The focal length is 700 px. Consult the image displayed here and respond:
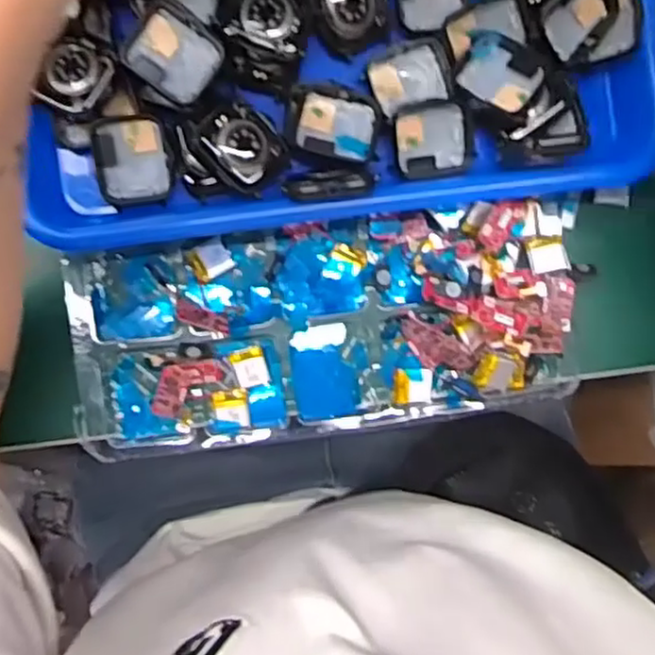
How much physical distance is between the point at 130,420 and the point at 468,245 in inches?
7.98

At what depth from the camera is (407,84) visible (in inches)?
14.30

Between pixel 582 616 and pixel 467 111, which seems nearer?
pixel 582 616

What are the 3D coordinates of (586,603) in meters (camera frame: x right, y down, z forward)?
(0.114, 0.121, 0.307)

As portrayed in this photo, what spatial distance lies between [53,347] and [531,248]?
0.256 metres

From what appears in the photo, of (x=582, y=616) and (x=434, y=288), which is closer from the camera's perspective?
(x=582, y=616)

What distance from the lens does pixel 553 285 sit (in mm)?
371

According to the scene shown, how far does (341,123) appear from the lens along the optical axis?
1.151 feet

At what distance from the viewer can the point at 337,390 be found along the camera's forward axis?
37.7 centimetres

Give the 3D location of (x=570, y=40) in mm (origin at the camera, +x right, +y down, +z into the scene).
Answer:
(125, -148, 359)

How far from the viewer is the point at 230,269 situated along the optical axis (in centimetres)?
37.2

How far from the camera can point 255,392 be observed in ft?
1.235

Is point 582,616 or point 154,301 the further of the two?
point 154,301

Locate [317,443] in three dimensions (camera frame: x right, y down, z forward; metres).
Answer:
(-0.008, 0.095, 0.576)

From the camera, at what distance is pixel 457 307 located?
0.363m

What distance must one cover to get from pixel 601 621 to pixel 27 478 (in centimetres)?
75.4

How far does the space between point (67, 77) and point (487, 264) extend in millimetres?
227

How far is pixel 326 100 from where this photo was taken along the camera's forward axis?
1.150 feet

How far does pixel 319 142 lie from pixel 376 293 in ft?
0.271

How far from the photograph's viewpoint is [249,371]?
369 mm

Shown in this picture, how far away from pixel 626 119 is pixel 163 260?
25.4 cm
